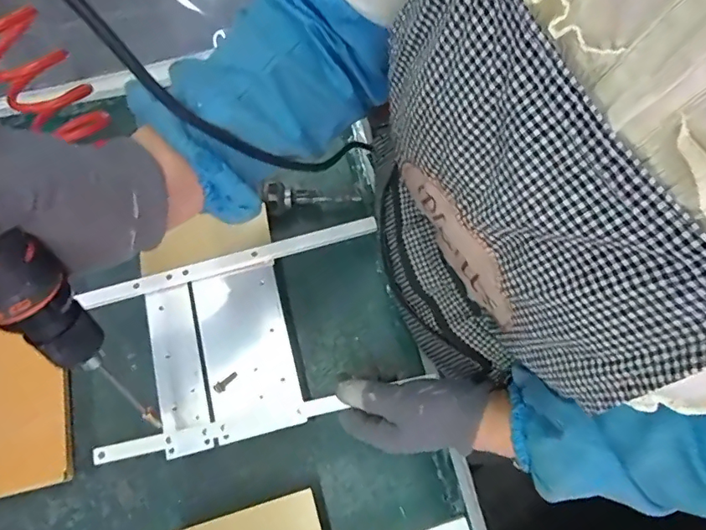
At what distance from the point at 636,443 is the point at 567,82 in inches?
9.50

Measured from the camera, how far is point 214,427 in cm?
40.7

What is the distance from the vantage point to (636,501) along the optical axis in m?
0.32

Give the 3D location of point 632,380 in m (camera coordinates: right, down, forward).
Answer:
(0.126, 0.052, 0.219)

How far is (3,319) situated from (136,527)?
29.8 cm

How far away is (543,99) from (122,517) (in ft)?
1.58

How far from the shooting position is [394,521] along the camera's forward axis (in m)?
0.44

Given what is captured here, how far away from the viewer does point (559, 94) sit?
0.20m

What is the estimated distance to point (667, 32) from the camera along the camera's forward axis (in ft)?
0.54

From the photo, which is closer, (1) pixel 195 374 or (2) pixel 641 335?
(2) pixel 641 335

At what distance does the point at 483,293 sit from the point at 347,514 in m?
0.27

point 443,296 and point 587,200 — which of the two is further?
point 443,296

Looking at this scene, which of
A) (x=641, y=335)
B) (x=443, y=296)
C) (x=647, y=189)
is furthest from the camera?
(x=443, y=296)

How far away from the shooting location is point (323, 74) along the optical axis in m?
0.33

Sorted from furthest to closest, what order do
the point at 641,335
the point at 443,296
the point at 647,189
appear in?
the point at 443,296
the point at 641,335
the point at 647,189

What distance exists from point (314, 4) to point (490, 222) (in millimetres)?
182

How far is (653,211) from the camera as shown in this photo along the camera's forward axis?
186mm

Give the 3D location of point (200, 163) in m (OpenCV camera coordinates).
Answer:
(-0.085, -0.056, 0.270)

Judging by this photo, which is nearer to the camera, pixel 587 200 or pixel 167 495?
pixel 587 200

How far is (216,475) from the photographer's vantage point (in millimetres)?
449

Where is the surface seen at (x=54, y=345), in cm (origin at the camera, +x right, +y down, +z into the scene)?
(-15.9, 4.3, 25.8)

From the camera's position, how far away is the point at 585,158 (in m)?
0.20

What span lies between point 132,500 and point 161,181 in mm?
336
